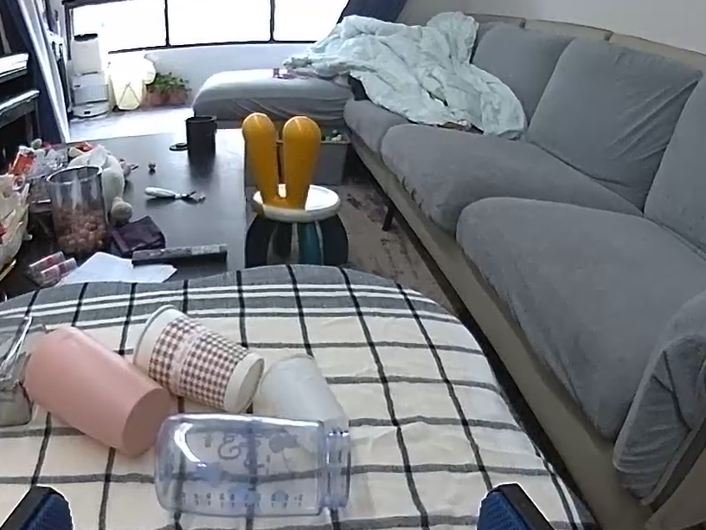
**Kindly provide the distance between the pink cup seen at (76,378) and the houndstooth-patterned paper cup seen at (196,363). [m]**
Measured in 3D, the distance from the pink cup seen at (76,378) to the houndstooth-patterned paper cup seen at (196,363) is 0.096 meters.

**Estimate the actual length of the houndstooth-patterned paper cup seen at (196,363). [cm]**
The physical length of the houndstooth-patterned paper cup seen at (196,363) comes to roughly 10.4 centimeters.

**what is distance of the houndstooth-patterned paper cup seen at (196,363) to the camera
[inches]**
The camera is separated from the houndstooth-patterned paper cup seen at (196,363) by 16.5 inches.

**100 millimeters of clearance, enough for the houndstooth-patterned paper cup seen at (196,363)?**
yes

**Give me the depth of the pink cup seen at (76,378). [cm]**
In camera coordinates, the pink cup seen at (76,378) has a depth of 39.0 centimeters.

